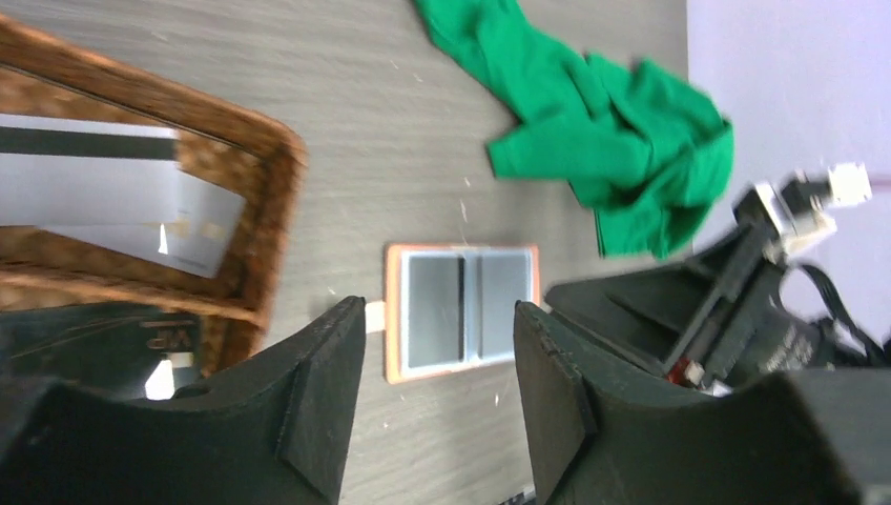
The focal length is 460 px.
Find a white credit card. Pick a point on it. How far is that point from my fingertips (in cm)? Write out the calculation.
Where the fingertips would meet: at (437, 310), depth: about 14.9 cm
White credit card: at (87, 170), depth: about 23.6 cm
Forward = object depth - fingertip depth = 23.6 - 14.9 = 8.7 cm
Right of the fingertips: about -18.6 cm
Down from the fingertips: about -6.2 cm
Straight-line distance = sqrt(forward^2 + right^2 + down^2) = sqrt(8.7^2 + (-18.6)^2 + (-6.2)^2) = 21.4 cm
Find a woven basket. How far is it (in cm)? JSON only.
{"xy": [240, 149], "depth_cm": 27.8}
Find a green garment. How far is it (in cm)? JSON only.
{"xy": [623, 132], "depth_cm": 44.5}
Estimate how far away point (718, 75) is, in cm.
56.8
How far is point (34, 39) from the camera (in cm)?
17.7
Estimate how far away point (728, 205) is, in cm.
56.7
